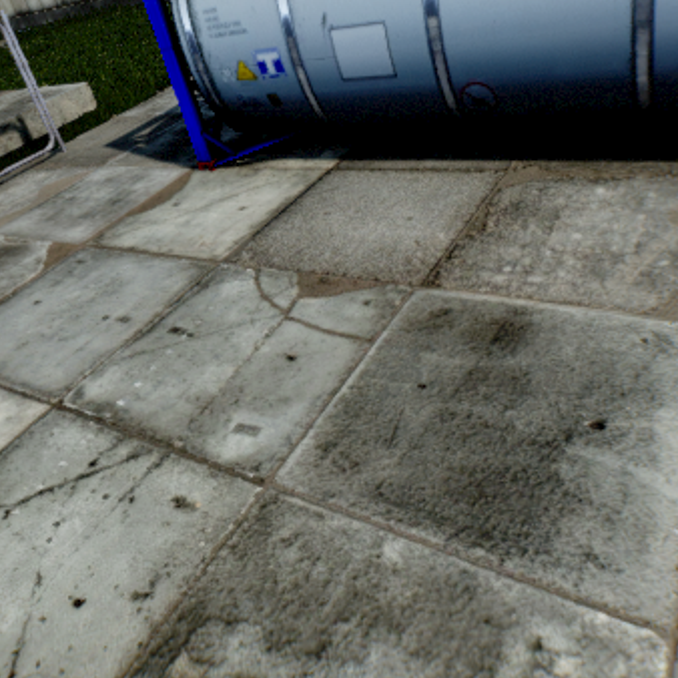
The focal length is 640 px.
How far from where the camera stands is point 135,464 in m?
3.91

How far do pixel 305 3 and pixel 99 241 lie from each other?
3277 mm

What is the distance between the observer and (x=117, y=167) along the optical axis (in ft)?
29.1

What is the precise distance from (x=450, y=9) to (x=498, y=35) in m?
0.46

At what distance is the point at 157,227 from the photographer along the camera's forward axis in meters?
6.80

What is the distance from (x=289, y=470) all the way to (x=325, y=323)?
1372 mm

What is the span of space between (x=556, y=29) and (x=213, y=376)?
3.80m

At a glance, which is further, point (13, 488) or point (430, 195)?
point (430, 195)

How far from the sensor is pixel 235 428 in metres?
3.99

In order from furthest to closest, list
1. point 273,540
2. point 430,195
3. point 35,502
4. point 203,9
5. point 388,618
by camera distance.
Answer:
point 203,9 > point 430,195 > point 35,502 > point 273,540 > point 388,618

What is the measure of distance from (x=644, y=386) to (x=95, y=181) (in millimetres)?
7483

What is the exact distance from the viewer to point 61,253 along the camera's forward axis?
22.3 feet

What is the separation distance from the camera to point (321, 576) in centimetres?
306

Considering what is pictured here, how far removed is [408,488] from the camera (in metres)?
3.37

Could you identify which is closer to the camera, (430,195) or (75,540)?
(75,540)

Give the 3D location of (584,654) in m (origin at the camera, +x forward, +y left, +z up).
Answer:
(2.59, -0.92, -1.19)

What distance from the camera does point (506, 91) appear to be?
569 centimetres

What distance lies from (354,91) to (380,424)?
3.96 metres

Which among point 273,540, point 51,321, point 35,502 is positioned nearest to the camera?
point 273,540

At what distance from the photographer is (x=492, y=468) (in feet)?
11.0

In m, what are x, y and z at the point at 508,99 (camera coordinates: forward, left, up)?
(5.77, -1.50, 2.17)

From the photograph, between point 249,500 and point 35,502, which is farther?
point 35,502

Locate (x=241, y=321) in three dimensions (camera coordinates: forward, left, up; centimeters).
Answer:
(494, 77, 14)
